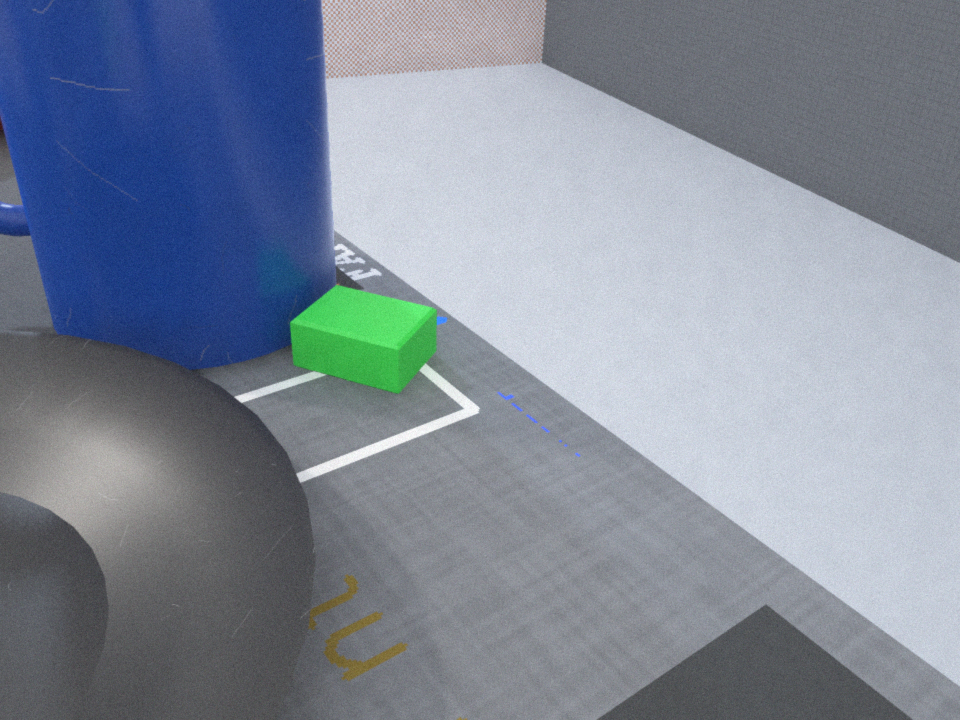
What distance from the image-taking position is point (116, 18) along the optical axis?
19.7 centimetres

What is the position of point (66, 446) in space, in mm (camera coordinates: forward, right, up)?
(205, -98, -21)

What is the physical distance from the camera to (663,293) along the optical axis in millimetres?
2133

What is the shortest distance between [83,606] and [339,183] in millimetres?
2598

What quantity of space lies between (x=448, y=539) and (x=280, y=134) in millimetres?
117

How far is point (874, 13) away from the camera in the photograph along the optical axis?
8.044 feet

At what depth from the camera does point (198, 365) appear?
0.816ft

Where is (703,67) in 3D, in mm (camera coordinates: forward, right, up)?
(3132, 814, 1065)

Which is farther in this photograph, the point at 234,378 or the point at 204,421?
the point at 234,378

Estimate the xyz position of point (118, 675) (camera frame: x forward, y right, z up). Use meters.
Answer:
(0.156, -0.065, -0.057)

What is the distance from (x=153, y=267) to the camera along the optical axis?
23.1cm

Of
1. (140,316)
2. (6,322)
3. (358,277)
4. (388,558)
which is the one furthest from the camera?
(358,277)

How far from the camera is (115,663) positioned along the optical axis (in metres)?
0.159

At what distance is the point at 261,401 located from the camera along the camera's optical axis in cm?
24.1

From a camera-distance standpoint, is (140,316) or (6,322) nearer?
(140,316)

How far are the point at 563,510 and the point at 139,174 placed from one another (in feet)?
0.443

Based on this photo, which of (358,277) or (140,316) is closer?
(140,316)

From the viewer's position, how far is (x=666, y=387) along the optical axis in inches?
69.82

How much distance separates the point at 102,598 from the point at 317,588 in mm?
43

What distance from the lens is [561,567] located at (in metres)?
0.192

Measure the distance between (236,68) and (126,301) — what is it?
0.233 ft

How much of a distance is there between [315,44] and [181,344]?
9.2 centimetres

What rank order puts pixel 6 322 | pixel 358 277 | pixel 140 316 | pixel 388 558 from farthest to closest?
1. pixel 358 277
2. pixel 6 322
3. pixel 140 316
4. pixel 388 558
